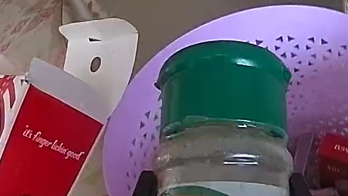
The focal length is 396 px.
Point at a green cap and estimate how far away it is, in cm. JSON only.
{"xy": [224, 91], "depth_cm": 10.6}
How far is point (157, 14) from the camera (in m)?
1.892
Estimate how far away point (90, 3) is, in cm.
73.9
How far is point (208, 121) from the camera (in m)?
0.104
